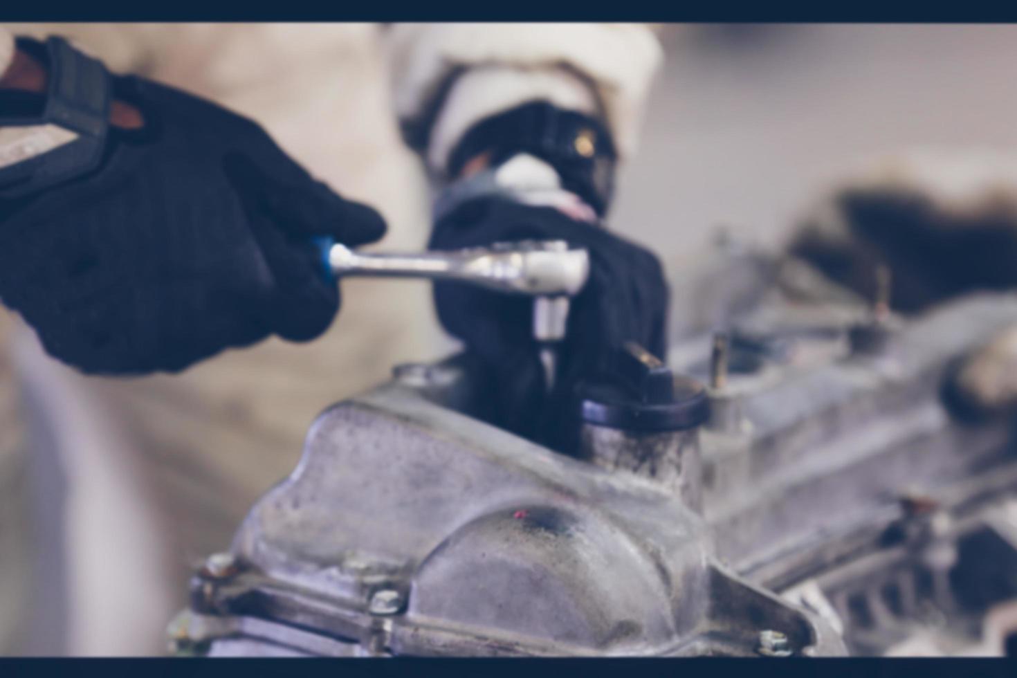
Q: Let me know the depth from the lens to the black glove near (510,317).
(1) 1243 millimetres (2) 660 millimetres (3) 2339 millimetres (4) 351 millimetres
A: 2
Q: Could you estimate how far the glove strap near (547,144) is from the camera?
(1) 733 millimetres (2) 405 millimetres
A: 1
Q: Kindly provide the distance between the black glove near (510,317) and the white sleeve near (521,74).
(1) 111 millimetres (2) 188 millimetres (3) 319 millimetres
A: 2
